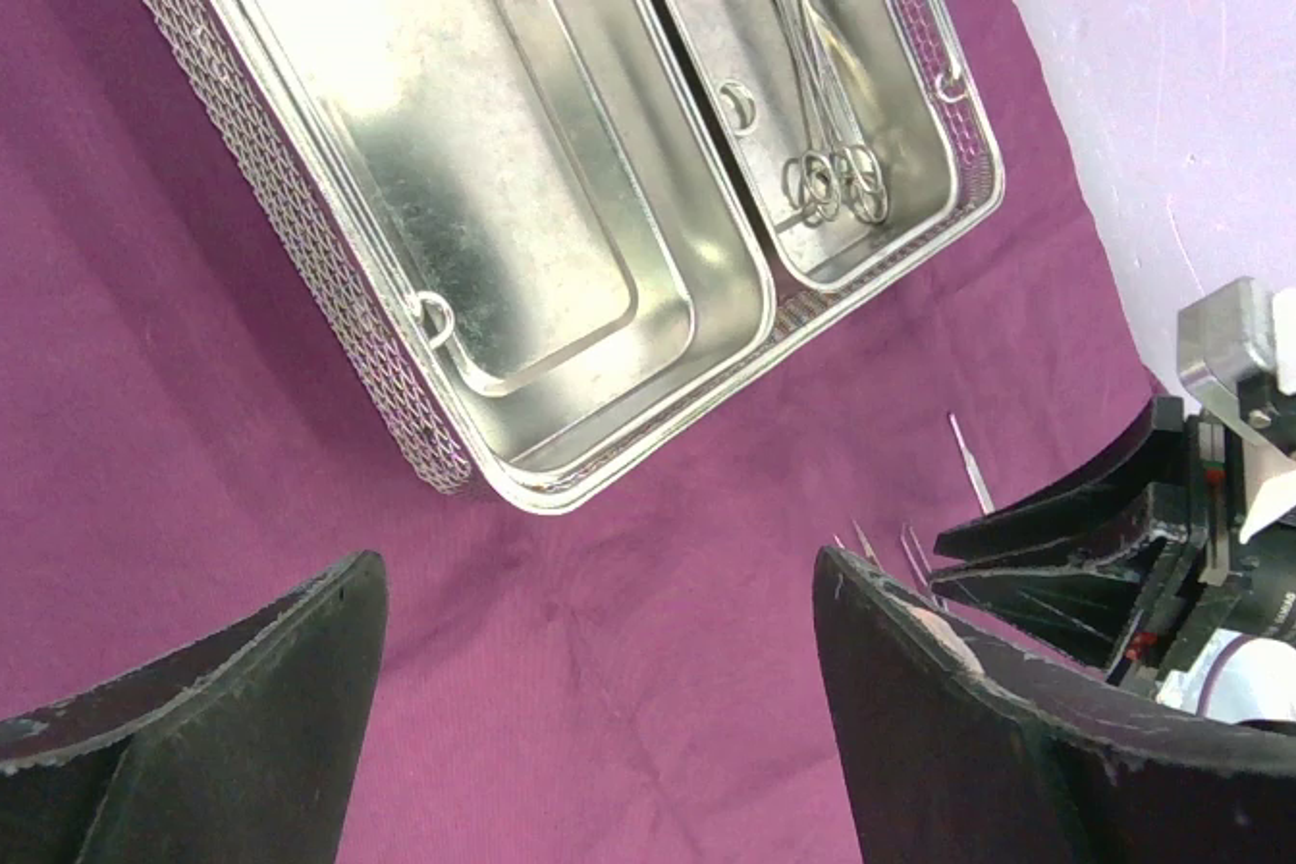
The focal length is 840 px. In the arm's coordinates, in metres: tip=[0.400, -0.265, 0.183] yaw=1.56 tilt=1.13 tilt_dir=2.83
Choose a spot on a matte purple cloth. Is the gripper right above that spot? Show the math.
Matte purple cloth: pixel (85, 452)
Spot straight below the gripper: (342, 587)
Error right in the image ≈ -0.079 m
Error up in the image ≈ 0.039 m
Image right, in the arm's axes = (cos(yaw), sin(yaw)) = (cos(1.56), sin(1.56)) = (0.011, 1.000)
Image up, in the arm's axes = (-sin(yaw), cos(yaw)) = (-1.000, 0.011)
Move = error right × image right + error up × image up = -0.079 × (0.011, 1.000) + 0.039 × (-1.000, 0.011) = (-0.040, -0.079) m
Goal = tip + move = (0.400, -0.265) + (-0.040, -0.079) = (0.360, -0.344) m
Length of the move = √((-0.040)² + (-0.079)²) = 0.089 m
Lined up (within 0.02 m)? 0.089 ≥ 0.02, so no
